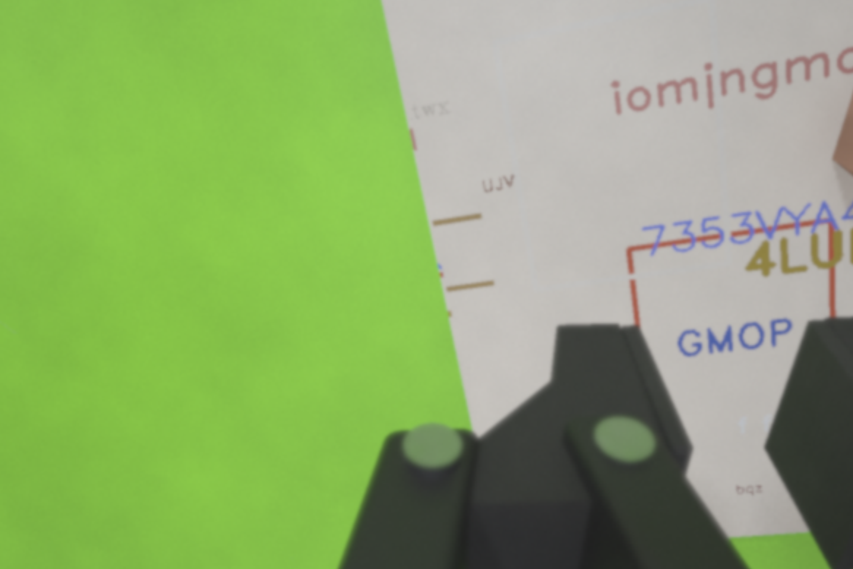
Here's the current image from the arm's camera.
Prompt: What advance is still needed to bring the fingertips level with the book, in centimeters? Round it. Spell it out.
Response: Eight centimetres

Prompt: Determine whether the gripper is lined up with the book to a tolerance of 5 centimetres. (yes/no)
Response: Yes

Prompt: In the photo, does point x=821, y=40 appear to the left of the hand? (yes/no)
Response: No

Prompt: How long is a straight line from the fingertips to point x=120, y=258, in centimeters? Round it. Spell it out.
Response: Sixteen centimetres

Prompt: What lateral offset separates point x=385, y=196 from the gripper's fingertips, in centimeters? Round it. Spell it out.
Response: Left four centimetres

